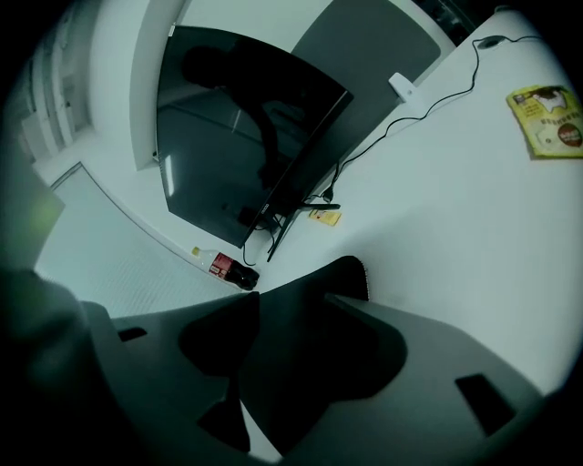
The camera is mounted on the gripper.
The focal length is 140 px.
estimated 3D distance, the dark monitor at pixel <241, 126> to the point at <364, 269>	292 mm
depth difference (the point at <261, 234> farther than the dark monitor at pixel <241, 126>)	411 mm
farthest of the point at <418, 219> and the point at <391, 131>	The point at <391, 131>
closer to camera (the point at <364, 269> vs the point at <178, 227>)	The point at <364, 269>
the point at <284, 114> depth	185 mm
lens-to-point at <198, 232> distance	654 mm
